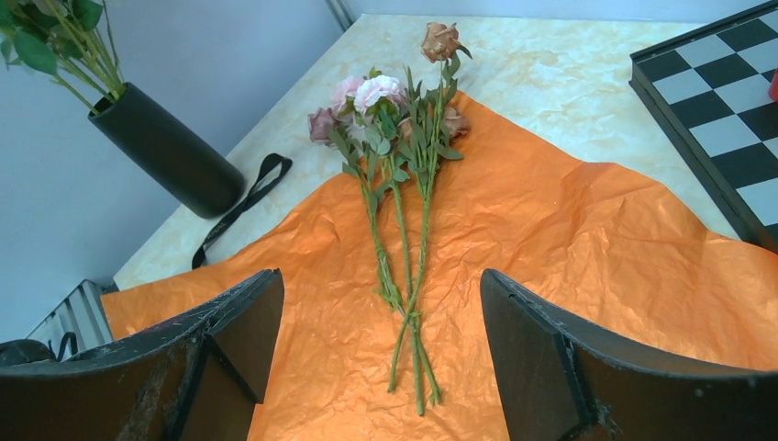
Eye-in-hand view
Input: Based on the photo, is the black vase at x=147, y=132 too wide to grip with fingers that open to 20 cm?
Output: No.
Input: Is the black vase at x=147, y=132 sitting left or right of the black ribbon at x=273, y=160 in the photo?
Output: left
